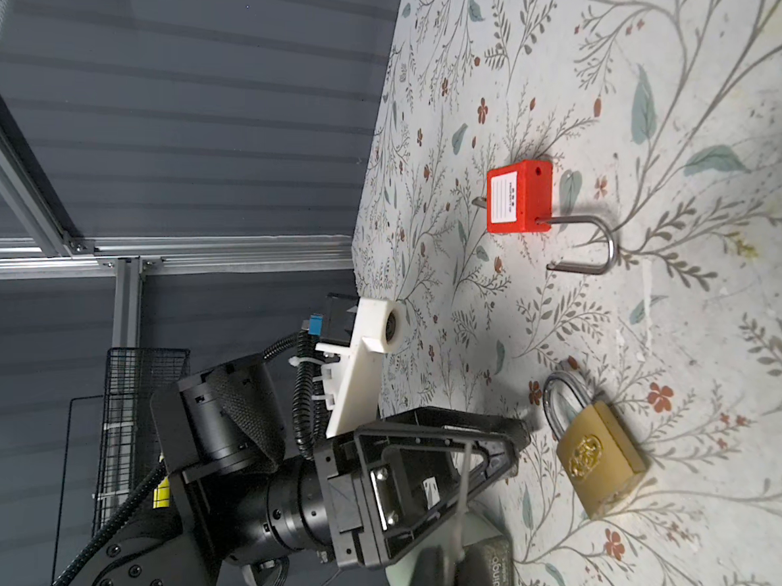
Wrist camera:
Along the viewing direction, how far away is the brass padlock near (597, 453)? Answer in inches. 8.8 in
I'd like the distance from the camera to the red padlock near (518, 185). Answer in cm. 26.4 cm
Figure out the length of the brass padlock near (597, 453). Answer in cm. 8.0 cm
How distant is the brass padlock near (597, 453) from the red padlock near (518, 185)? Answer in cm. 14.8 cm
